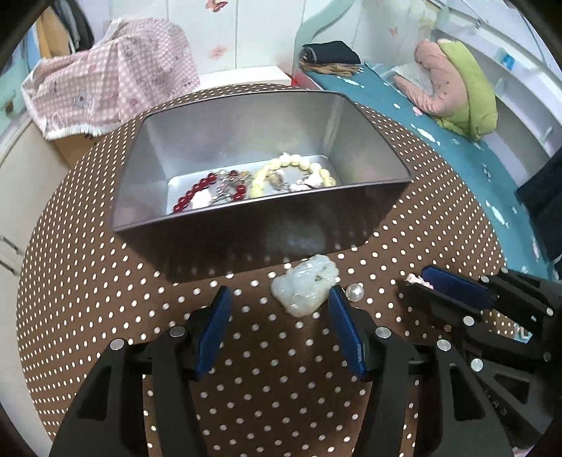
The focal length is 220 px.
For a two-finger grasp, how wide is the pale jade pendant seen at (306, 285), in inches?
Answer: 1.1in
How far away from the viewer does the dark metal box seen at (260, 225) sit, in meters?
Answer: 0.093m
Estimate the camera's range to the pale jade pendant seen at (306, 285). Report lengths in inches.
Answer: 5.0in
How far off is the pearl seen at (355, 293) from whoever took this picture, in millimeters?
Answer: 127mm
